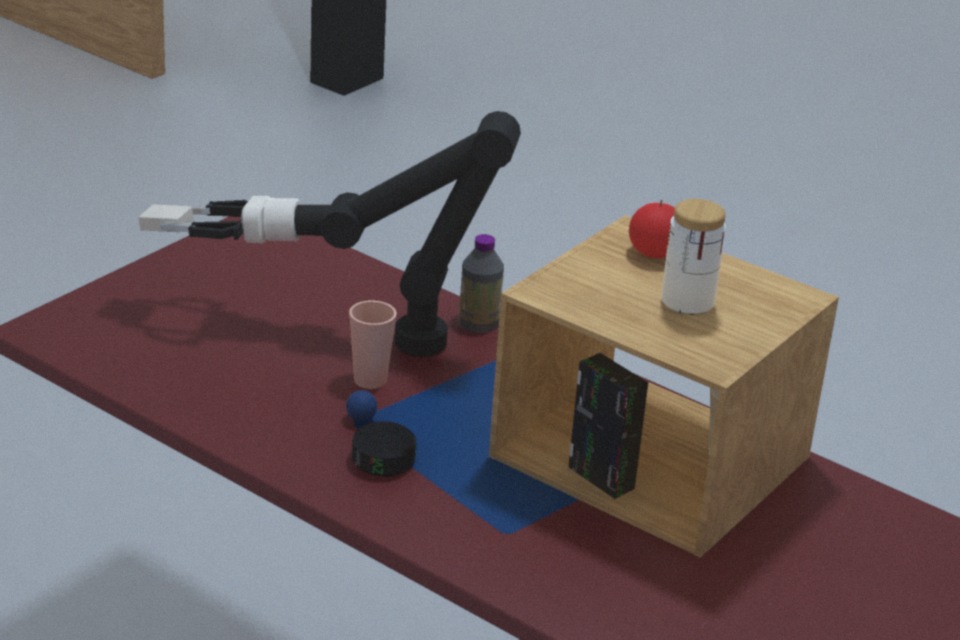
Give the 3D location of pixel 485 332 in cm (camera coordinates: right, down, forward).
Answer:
(0.8, 1.9, 274.9)

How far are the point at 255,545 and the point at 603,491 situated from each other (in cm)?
128.0

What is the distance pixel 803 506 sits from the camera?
7.947 ft

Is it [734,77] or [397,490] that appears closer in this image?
[397,490]

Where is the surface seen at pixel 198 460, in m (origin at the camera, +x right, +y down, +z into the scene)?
(-0.376, 0.187, 2.467)

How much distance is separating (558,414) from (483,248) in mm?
291

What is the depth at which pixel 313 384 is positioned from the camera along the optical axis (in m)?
2.60

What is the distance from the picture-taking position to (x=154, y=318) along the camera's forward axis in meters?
2.73

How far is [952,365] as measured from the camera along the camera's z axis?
13.942 feet

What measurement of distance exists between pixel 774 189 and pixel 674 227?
9.067 ft

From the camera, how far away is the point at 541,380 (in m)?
2.50

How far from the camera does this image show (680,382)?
13.501 ft

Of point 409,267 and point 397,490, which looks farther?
point 409,267

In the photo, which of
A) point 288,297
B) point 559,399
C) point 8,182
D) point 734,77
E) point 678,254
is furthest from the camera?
point 734,77

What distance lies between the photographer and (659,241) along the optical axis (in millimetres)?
2408

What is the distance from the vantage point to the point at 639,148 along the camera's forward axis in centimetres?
514.7

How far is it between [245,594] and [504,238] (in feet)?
4.97
